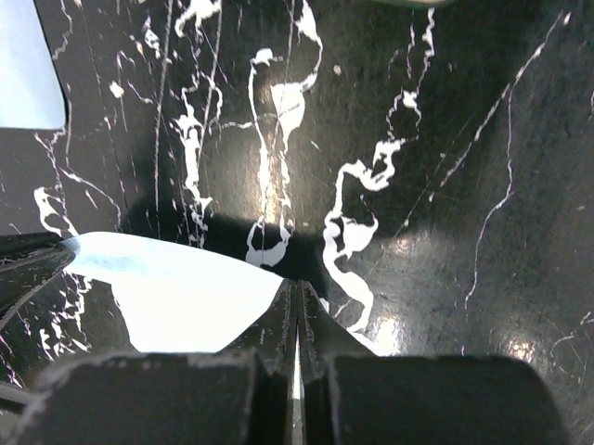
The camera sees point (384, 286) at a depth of 16.9 centimeters.
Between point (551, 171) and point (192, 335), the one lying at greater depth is point (192, 335).
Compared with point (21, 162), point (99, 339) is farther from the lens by 5.8 centimeters.
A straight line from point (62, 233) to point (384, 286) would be 18.8 centimeters long.
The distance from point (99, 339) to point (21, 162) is 13.0 centimeters.
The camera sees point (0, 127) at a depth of 18.9 centimeters.
